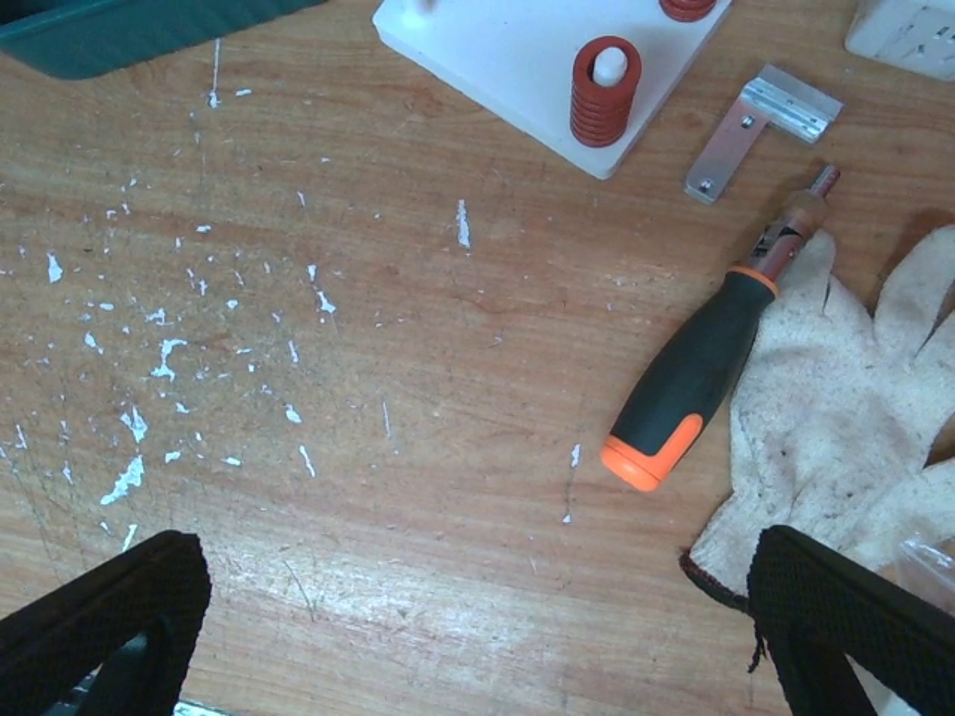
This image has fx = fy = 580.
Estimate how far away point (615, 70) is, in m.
0.24
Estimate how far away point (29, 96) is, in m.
0.36
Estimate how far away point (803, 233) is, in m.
0.28
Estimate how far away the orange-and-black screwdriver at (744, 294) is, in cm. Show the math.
True size: about 18.9 cm
Opposite edges: (622, 476), (833, 165)
Size in pixels = sqrt((833 - 622)^2 + (476 - 165)^2) = 376 px
Distance = focal length * true size / size in pixels = 580 * 18.9 / 376 = 29.2 cm
